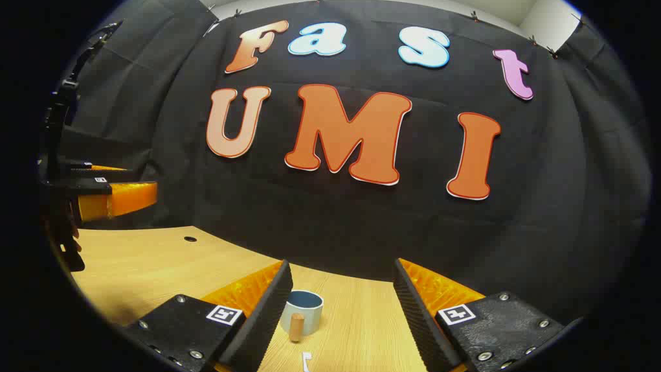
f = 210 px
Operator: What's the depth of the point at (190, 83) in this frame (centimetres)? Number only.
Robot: 69.8
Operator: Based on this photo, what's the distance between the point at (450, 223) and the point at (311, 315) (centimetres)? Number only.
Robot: 50.8
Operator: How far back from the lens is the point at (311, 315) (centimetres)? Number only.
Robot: 29.4
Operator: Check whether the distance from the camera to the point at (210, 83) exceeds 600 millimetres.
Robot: yes
